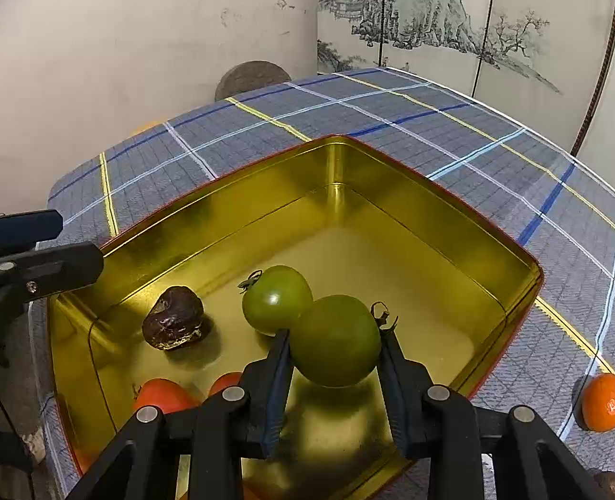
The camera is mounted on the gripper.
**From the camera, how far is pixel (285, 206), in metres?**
Approximately 0.22 metres

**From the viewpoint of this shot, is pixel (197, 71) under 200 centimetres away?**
Yes

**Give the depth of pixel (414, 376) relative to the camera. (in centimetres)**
Approximately 8 centimetres

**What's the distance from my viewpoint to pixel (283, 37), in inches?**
Approximately 52 inches

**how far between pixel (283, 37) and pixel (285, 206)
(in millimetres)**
Approximately 1594 millimetres

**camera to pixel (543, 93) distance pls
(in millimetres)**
Approximately 538 millimetres

